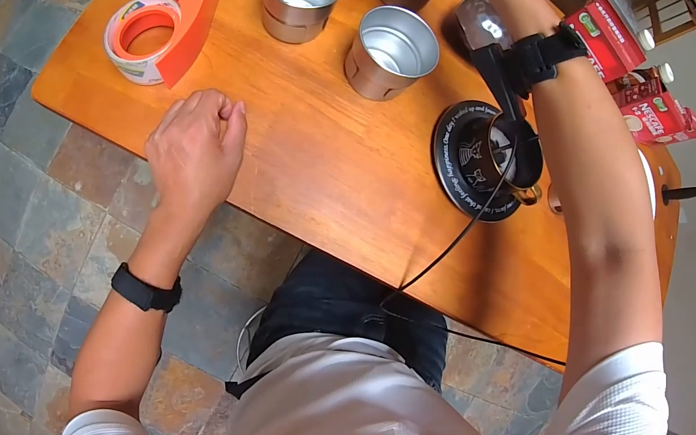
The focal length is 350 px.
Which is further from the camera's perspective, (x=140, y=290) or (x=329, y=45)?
(x=329, y=45)

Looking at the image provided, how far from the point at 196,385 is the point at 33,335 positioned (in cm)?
67.7

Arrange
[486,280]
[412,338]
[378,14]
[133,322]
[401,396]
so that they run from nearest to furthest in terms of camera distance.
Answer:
[133,322], [378,14], [401,396], [486,280], [412,338]

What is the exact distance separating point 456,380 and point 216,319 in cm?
93.4

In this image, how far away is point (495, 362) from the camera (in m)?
1.328

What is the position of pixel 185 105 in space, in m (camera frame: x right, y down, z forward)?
(-0.143, -0.104, 0.284)

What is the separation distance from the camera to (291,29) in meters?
0.339

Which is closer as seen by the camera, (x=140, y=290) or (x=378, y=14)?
(x=140, y=290)

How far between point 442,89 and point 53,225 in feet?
4.009

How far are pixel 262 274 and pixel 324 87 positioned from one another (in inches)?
32.65

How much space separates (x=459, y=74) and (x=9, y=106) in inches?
60.99

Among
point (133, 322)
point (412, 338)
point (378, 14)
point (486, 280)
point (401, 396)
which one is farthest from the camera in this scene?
point (412, 338)

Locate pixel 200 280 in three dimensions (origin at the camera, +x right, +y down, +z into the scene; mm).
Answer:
(-454, 194, 1013)

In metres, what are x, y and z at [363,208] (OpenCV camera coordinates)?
(0.016, -0.009, 0.370)

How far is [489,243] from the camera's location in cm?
40.2

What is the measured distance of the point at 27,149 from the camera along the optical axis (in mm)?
874

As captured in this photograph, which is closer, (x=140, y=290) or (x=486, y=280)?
(x=140, y=290)

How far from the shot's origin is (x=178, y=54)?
12.77 inches

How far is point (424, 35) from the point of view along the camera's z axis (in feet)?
1.047

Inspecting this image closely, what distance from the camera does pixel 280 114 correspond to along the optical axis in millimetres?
352

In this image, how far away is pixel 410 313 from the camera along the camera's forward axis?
575 millimetres

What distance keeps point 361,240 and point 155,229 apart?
0.205m

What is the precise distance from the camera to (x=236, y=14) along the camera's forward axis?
349 millimetres
